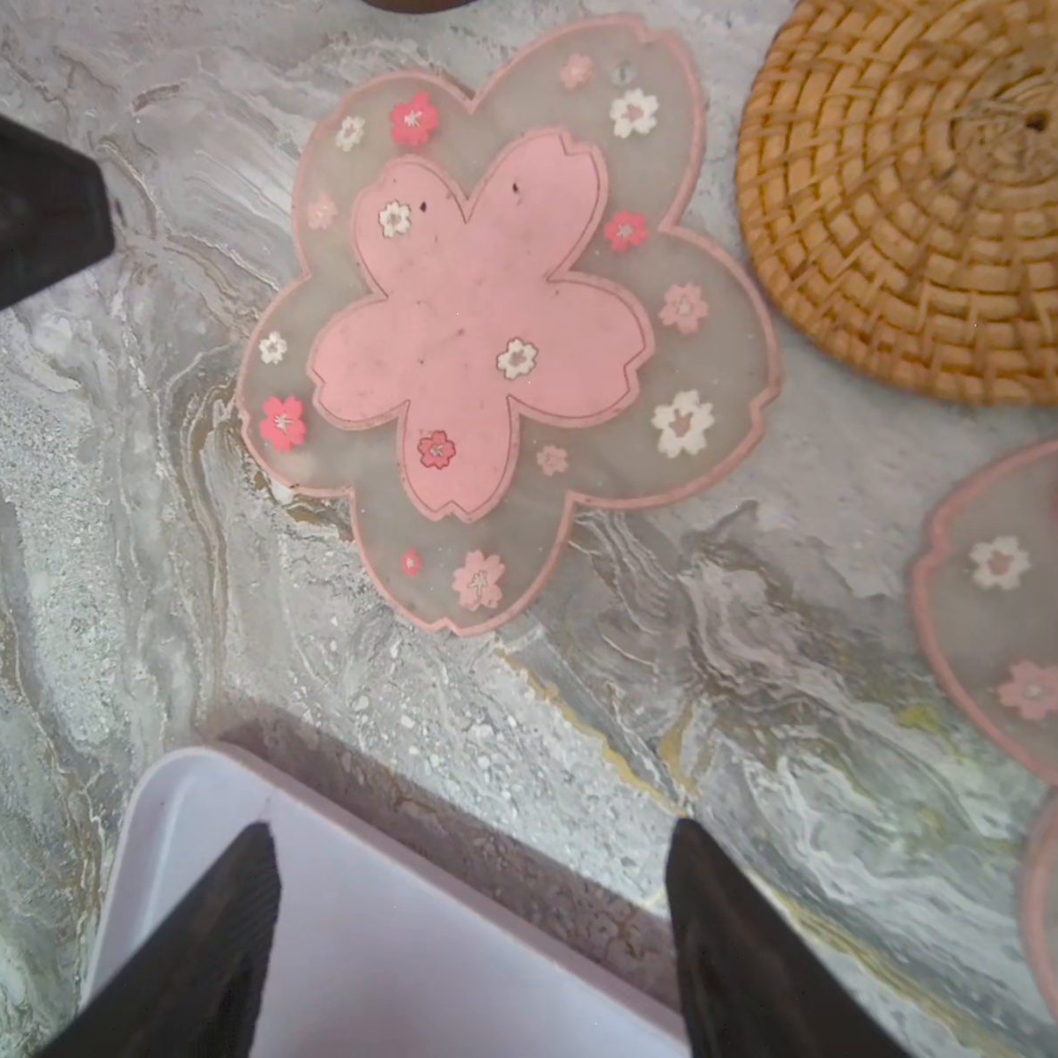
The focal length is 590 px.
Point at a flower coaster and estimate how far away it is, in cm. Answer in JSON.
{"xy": [511, 354], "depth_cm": 16.1}
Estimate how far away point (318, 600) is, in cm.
18.2
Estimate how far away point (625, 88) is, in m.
0.152
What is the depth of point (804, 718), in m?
0.131
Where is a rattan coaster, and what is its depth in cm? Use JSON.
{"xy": [1023, 178], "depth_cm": 11.7}
